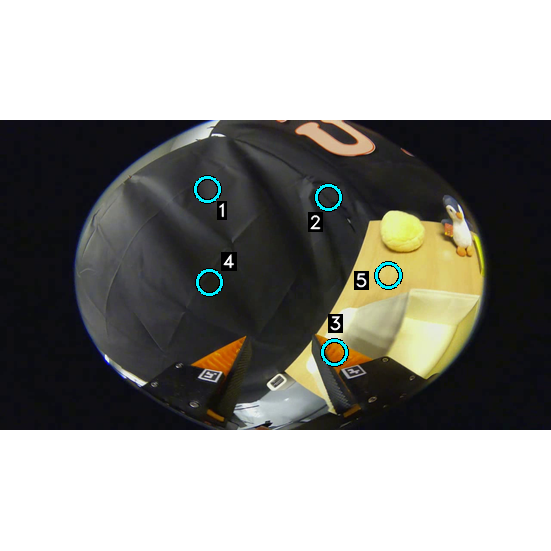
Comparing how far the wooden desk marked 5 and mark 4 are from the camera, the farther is mark 4.
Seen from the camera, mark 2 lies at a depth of 736 mm.
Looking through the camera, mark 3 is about 98 mm away.
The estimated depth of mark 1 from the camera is 464 mm.
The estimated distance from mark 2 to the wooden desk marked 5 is 751 mm.
